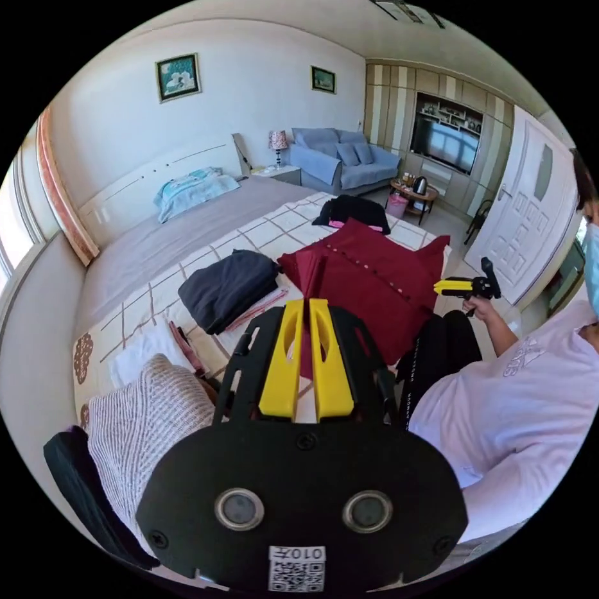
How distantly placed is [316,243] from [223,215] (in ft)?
2.29

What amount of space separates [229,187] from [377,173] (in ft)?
6.88

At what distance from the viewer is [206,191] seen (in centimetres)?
125.4

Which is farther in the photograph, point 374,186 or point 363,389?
point 374,186

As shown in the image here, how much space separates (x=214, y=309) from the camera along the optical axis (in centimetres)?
47.1

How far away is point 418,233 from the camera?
82.3 cm

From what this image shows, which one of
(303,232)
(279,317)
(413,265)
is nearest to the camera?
(279,317)

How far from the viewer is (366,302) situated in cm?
55.4

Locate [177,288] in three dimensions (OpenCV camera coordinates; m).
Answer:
(-0.497, -0.047, 0.637)

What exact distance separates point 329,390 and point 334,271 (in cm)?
59.8

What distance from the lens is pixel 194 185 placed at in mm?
1197

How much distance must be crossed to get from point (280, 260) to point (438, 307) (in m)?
1.33

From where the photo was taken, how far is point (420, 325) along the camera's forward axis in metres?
0.57

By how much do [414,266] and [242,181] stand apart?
1665 mm

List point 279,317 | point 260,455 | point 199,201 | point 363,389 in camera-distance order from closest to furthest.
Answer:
point 260,455
point 363,389
point 279,317
point 199,201

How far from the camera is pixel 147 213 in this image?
1.22m

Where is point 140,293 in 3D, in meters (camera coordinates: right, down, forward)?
(-0.720, -0.031, 0.630)

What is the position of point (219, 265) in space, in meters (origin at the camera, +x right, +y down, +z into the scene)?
(-0.273, -0.118, 0.579)

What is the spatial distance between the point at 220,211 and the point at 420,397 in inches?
56.09

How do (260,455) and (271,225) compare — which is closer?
(260,455)

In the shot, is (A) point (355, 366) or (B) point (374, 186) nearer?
(A) point (355, 366)

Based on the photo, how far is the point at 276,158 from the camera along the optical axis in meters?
1.90

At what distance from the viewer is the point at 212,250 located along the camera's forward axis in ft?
2.56
